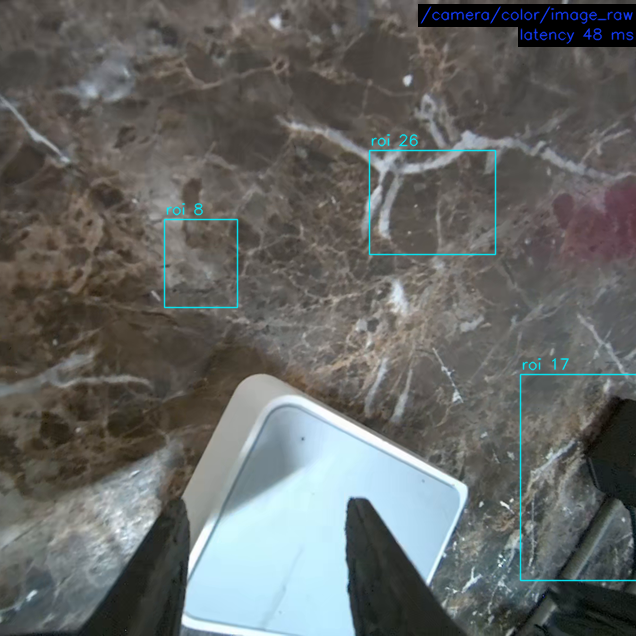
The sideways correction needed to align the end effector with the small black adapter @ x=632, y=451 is 224 mm to the right.
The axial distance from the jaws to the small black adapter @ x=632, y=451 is 94 mm.
